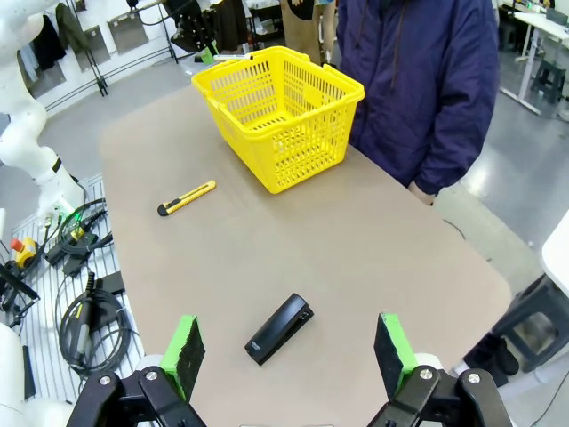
> Depth reading at the point at (266, 274)? Reply in plain English.
Somewhere near 0.558 m.
> Does the point at (255, 242) lie farther from the camera than the point at (124, 39)? True or false?
False
> Please tell me whether the point at (108, 108) or the black stapler at pixel (280, 328) is farther from the camera. Reply in plain English.
That's the point at (108, 108).
> what is distance of the point at (156, 350) to the camera
Reply in plain English.
Maybe 0.484 m.
